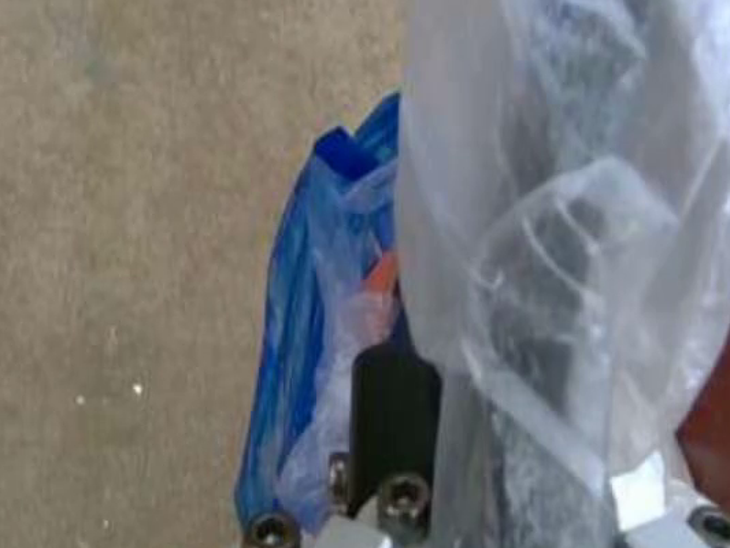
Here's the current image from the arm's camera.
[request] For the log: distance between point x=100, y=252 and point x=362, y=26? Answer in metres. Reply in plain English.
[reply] Going straight from point x=100, y=252 to point x=362, y=26 covers 0.315m.
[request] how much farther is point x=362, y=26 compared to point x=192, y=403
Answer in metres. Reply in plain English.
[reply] The depth of point x=362, y=26 exceeds that of point x=192, y=403 by 0.194m.
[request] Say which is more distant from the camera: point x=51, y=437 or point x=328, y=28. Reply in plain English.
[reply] From the camera's viewpoint, the farther of point x=51, y=437 and point x=328, y=28 is point x=328, y=28.
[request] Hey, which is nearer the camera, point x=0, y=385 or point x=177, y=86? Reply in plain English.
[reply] Checking point x=0, y=385 against point x=177, y=86, the one with less depth is point x=0, y=385.
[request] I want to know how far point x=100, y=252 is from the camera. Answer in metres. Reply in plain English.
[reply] Point x=100, y=252 lies at roughly 0.515m from the camera.
